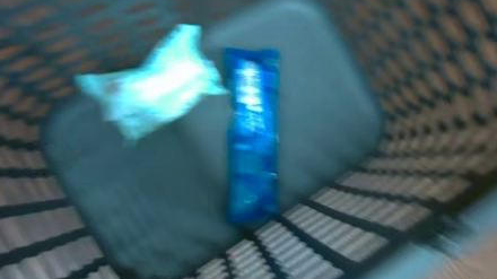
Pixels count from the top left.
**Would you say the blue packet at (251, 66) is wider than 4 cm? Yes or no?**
Yes.

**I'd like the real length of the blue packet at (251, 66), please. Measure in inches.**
I'd put the blue packet at (251, 66) at 7.6 in.

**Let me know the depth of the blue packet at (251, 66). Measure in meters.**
That's 0.410 m.

